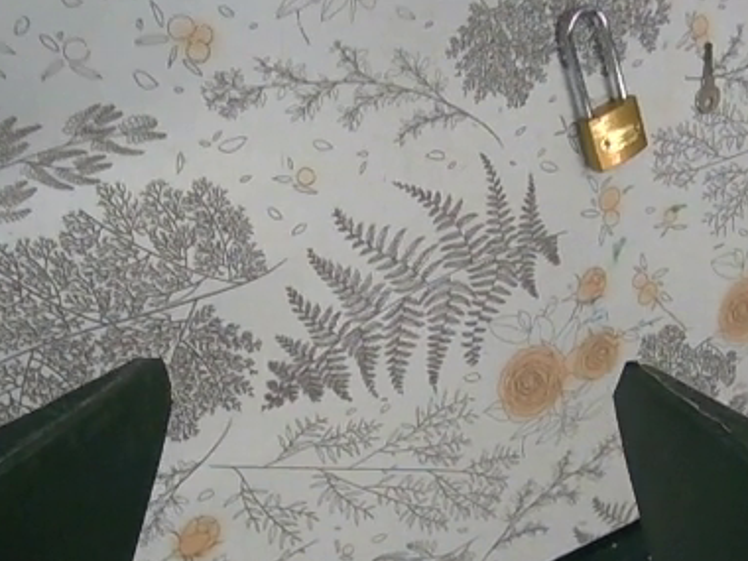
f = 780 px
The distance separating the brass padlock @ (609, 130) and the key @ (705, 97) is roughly 6.9 centimetres.
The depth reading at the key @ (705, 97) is 38.7 centimetres.
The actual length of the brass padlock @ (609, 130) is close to 7.2 centimetres.
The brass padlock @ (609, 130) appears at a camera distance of 35.7 centimetres.
